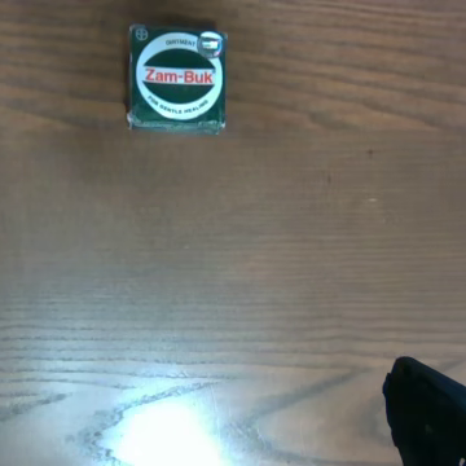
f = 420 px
From the lens, the green Zam-Buk box is about 26.9 cm away.
A grasp on the green Zam-Buk box requires a jaw opening of about 6.1 cm.
